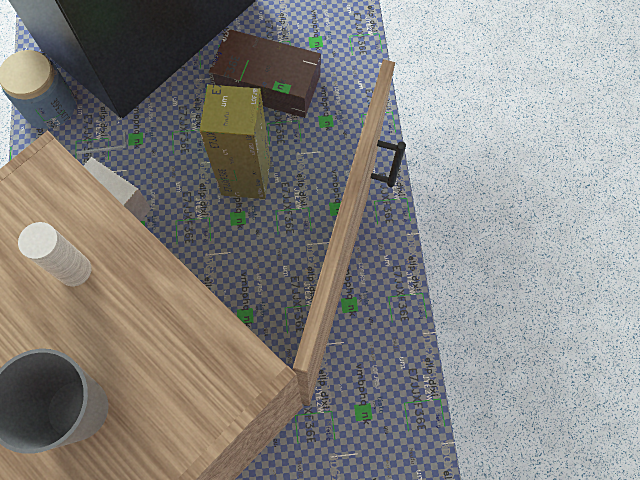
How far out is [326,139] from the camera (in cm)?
106.8

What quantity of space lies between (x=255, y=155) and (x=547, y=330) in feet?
3.59

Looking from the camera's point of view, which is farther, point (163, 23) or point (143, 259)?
point (163, 23)

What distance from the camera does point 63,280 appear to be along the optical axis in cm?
58.8

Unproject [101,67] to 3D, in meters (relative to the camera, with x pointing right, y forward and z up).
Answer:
(-0.322, 0.949, 0.254)

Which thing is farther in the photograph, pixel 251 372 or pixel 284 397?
pixel 284 397

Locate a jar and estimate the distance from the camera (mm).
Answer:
(37,89), 975 mm

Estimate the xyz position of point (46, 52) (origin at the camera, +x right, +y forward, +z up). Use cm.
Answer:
(-46.8, 110.4, 32.1)

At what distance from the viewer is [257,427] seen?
2.115 ft

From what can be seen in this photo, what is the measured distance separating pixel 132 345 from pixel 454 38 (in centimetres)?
164.8

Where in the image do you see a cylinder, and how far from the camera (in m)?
[54, 254], 0.535 m

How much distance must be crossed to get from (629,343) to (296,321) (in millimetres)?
1092

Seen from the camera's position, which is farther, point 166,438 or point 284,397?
point 284,397

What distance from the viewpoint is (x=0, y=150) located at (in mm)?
1822

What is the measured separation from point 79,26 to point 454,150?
3.949ft

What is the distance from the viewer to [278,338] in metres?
0.96

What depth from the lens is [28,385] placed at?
0.53m

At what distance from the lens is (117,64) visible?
97.3cm

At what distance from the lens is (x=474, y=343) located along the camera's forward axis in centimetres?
165.6
